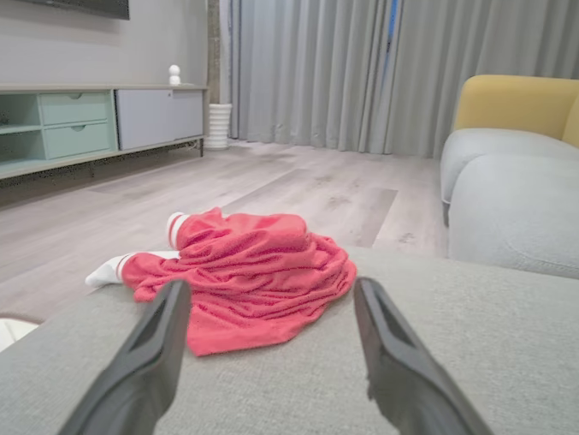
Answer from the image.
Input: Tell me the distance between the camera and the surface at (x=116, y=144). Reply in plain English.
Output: That's 228 cm.
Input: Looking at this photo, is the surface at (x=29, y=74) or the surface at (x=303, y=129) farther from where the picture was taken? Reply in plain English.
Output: I'd go with the surface at (x=303, y=129).
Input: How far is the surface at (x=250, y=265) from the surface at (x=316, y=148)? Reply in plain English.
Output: My estimate is 355 cm.
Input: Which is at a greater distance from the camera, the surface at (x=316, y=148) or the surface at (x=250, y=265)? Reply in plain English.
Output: The surface at (x=316, y=148) is farther.
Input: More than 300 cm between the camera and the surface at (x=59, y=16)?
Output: No.
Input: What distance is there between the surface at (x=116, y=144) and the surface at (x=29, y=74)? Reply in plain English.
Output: Around 53 cm, point to point.
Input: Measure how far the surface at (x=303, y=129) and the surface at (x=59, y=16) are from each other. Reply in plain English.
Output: They're about 221 cm apart.
